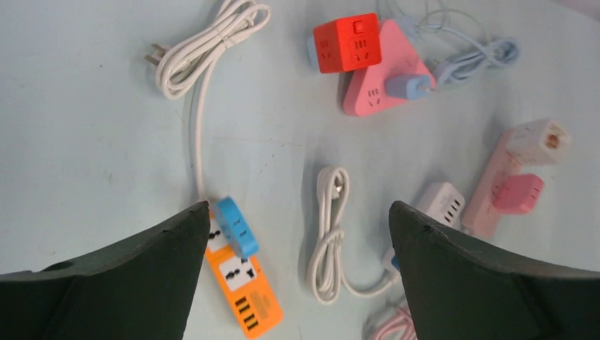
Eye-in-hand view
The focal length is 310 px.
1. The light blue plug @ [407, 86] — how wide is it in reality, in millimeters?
32 millimeters
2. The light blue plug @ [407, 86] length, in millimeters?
57 millimeters
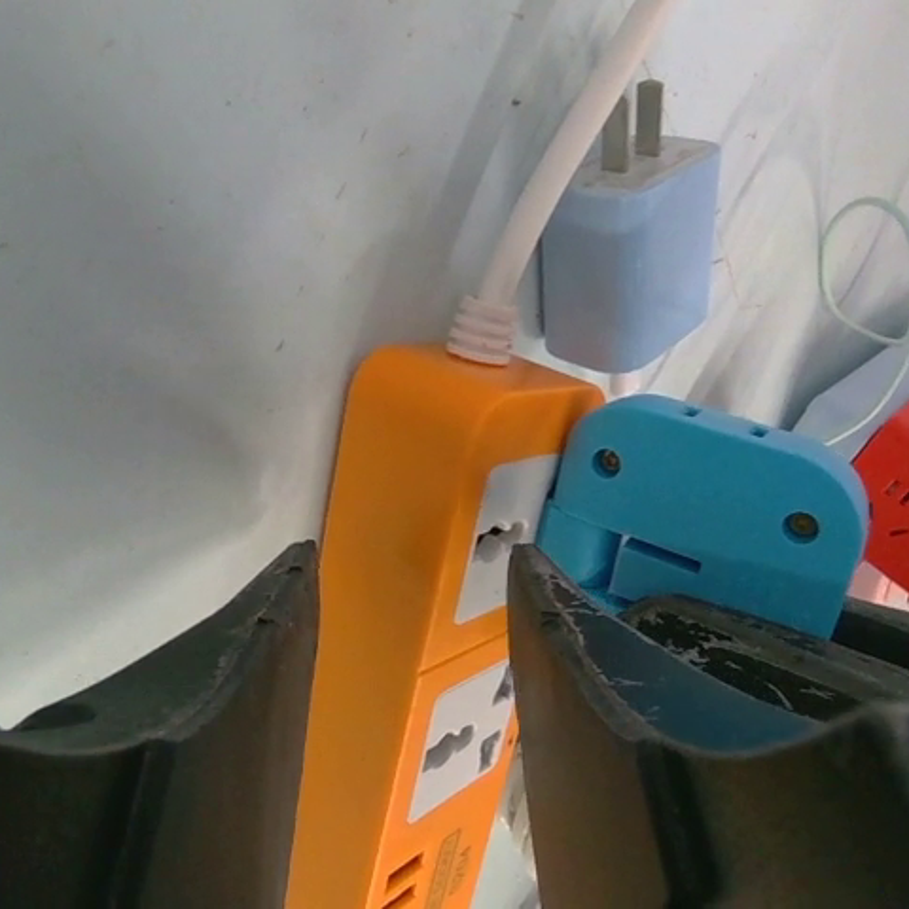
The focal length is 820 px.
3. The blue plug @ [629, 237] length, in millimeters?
60 millimeters
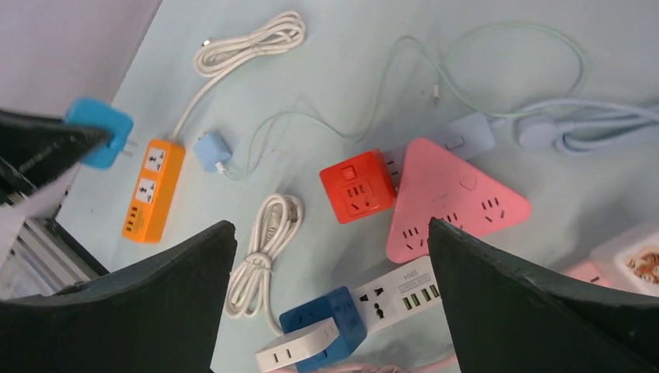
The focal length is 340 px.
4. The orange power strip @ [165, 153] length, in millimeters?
157 millimeters
